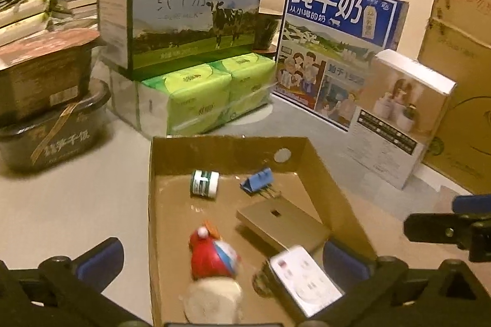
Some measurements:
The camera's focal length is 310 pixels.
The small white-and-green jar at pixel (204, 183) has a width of 3.3 centimeters.
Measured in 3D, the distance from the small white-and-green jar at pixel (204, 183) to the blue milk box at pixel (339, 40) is 36.3 centimeters.
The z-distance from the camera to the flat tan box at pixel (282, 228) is 32.5 centimeters.
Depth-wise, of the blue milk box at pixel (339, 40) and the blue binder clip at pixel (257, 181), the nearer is the blue binder clip.
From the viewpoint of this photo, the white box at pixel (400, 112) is 39.8 centimeters away.
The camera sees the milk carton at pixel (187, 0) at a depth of 40.2 centimeters.
